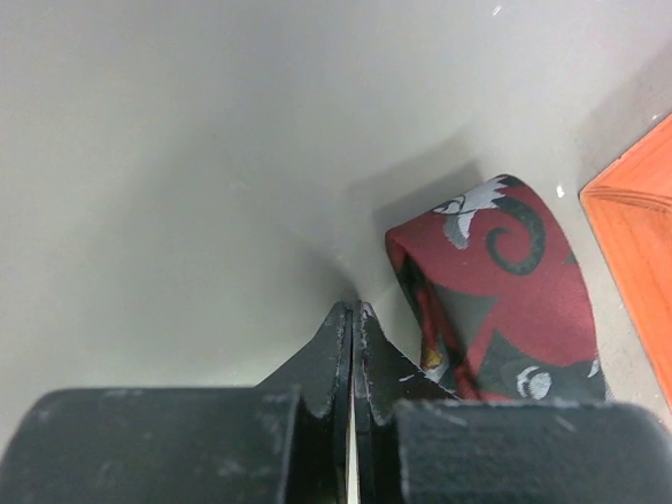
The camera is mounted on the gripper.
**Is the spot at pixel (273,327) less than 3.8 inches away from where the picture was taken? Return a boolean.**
false

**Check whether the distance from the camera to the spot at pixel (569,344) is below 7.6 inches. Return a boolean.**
true

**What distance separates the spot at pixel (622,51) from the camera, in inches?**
6.2 inches, roughly.

